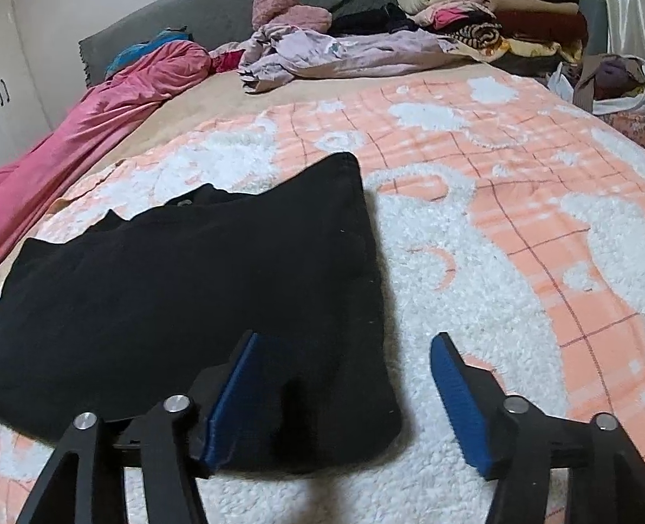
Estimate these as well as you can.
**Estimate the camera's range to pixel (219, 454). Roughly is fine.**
approx. 7 centimeters

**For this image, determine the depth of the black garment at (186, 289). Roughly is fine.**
approx. 21 centimeters

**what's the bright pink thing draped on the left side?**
A piece of pink fabric

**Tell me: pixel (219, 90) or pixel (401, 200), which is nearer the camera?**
pixel (401, 200)

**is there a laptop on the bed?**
No, none visible

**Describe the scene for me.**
A gripper with blue-padded fingers is over a bed covered in an orange and white patterned blanket. A black piece of cloth lies in front of it on the left. More clothes and fabrics are piled along the far end of the bed, with pink fabric draped at the left.

